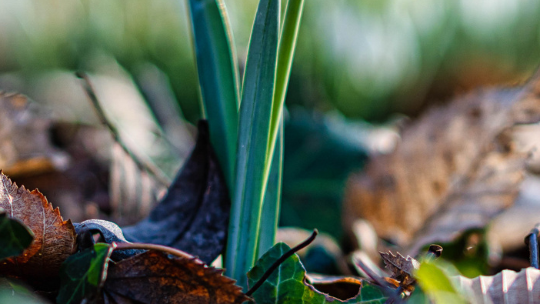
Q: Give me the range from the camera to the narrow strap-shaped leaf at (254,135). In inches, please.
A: About 6.5 inches.
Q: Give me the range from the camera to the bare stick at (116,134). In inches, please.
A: About 7.9 inches.
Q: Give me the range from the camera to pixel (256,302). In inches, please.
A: About 6.3 inches.
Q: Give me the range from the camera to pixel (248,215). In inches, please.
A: About 6.6 inches.
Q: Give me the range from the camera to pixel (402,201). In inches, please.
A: About 8.9 inches.
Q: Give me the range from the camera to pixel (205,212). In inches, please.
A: About 7.1 inches.
